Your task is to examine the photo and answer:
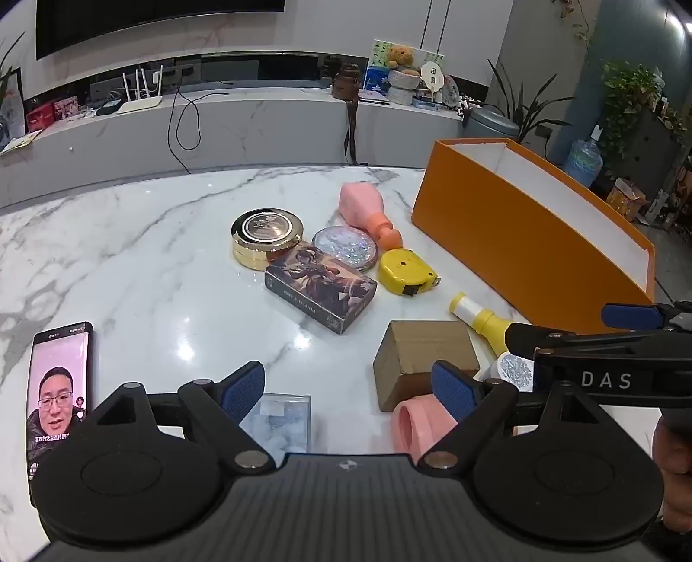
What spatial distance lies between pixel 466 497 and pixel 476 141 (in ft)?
1.442

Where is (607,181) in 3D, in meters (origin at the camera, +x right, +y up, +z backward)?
(2.059, 0.828, -1.845)

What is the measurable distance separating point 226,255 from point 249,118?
110.8 cm

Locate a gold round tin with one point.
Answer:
(267, 238)

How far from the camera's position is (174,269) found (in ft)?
0.961

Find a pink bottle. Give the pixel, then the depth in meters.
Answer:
[361, 208], 0.345 meters

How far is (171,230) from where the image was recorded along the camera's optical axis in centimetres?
33.3

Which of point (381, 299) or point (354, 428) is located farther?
point (381, 299)

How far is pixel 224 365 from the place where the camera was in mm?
232

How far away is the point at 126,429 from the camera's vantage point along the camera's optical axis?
0.060m

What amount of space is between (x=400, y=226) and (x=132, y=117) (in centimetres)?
129.4

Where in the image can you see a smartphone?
(61, 394)

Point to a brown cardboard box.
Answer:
(426, 359)

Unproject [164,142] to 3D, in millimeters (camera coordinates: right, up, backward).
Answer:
(-783, 613, -1118)

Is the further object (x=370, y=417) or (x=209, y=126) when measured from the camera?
(x=209, y=126)

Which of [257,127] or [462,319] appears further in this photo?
[257,127]

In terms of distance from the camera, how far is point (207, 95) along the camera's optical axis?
1129 millimetres

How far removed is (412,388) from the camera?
0.199 metres

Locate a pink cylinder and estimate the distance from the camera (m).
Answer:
(418, 426), 0.170 m

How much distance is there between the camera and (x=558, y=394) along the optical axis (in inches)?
3.10

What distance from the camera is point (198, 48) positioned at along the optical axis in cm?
106.3

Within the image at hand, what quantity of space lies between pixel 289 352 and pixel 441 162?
0.255m

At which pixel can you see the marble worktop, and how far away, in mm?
[143,260], 294 mm
